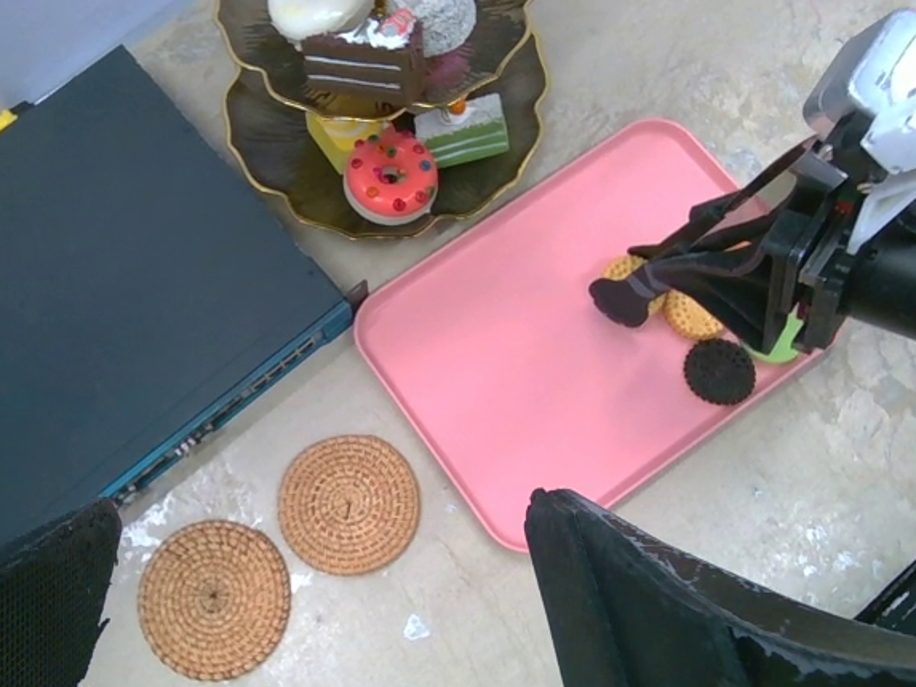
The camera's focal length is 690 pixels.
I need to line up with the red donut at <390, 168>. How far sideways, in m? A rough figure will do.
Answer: I'd say 0.02 m right.
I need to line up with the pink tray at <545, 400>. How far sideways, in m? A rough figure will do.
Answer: I'd say 0.13 m right.
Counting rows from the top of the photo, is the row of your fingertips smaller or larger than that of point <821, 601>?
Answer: The row number is smaller for the fingertips.
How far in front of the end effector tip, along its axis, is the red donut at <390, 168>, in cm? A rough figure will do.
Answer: 36 cm forward.
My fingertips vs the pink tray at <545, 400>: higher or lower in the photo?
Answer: The fingertips are lower in the photo.
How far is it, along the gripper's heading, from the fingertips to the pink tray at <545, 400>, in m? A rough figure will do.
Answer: The pink tray at <545, 400> is 0.25 m ahead.
